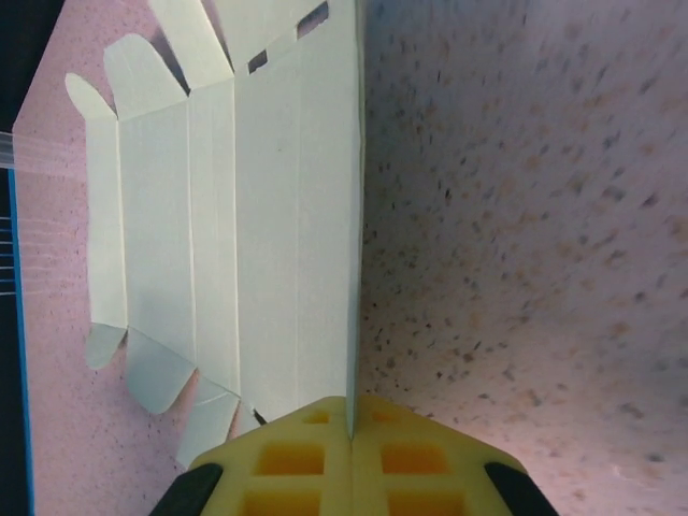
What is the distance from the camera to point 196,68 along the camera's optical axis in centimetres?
20.8

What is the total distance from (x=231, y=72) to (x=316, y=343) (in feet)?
0.419

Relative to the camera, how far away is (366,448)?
0.223ft

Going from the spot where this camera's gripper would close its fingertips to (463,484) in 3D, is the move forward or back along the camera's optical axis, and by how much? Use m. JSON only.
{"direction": "back", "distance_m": 0.035}

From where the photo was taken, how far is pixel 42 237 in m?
0.454

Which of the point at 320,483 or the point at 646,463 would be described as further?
the point at 646,463

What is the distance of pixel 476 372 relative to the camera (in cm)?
12.4

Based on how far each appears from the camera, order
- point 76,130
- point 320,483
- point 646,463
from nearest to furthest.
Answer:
point 320,483, point 646,463, point 76,130

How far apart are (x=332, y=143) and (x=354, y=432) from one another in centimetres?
10.4

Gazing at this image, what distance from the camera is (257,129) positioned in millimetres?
179

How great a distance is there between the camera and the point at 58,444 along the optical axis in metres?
0.410

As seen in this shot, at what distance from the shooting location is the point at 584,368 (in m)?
0.105

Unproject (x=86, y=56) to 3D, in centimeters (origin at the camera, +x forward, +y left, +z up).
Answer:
(36.3, 22.6, 17.9)

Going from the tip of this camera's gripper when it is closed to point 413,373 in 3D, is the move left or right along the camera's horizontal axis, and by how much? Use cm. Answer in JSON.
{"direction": "right", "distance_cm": 2.1}

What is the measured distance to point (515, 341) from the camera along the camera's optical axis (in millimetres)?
117

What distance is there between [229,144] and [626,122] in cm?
15.6

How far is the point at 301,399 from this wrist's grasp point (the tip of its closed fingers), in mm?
75

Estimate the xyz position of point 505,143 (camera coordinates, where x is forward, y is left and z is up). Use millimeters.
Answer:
(119, -46, 34)

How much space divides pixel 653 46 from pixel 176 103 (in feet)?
0.705

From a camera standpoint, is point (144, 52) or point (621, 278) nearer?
point (621, 278)

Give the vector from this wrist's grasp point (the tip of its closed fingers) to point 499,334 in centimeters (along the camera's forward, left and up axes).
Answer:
(2.7, -4.3, 1.4)

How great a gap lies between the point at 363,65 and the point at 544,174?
7.8cm

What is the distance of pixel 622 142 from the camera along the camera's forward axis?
10.0 cm

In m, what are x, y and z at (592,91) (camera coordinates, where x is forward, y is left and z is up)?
(0.105, -0.062, 0.043)

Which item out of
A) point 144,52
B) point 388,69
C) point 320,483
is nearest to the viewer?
point 320,483

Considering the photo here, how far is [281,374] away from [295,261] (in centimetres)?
4.8

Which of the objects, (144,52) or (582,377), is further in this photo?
(144,52)
